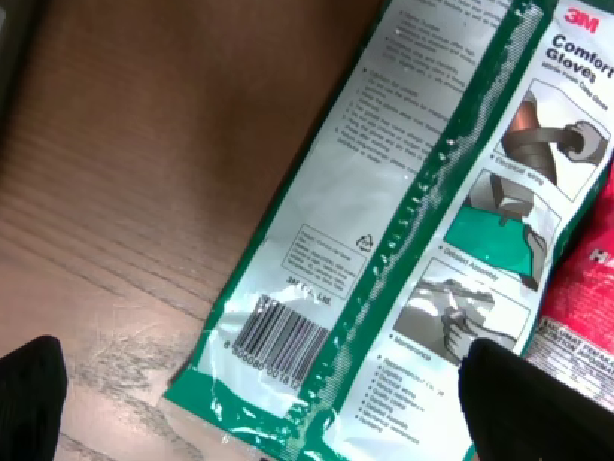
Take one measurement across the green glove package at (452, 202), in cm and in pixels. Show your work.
Physical size ≈ 12.6 cm
Endpoints: (317, 129), (556, 258)
Size in pixels = sqrt((556 - 317)^2 + (258 - 129)^2) = 272 px
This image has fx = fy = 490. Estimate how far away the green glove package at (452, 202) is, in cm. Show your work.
Distance from the camera = focal length * physical size / size in pixels = 490 * 12.6 / 272 = 22.7 cm
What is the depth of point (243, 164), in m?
0.235
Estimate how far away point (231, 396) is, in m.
0.223
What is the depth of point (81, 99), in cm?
23.2
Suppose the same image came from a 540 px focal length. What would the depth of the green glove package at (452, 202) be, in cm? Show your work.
Distance from the camera = focal length * physical size / size in pixels = 540 * 12.6 / 272 = 25.0 cm
